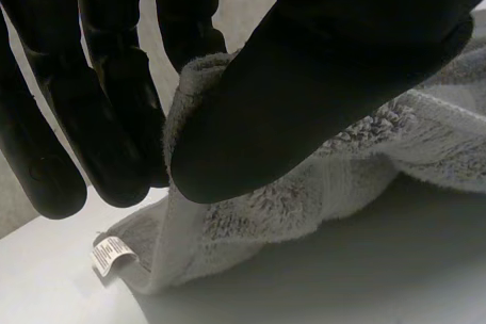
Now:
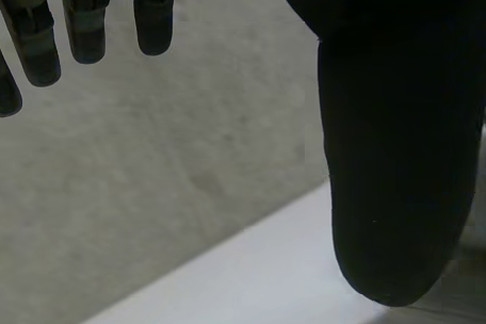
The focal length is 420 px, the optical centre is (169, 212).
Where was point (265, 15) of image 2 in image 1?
out of view
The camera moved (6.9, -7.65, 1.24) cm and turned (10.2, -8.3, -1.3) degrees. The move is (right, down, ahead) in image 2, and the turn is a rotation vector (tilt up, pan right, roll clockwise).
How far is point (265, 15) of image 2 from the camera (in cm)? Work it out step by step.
Match in image 1: out of view, so can't triangulate
Depth by eye ≈ 68.7 cm
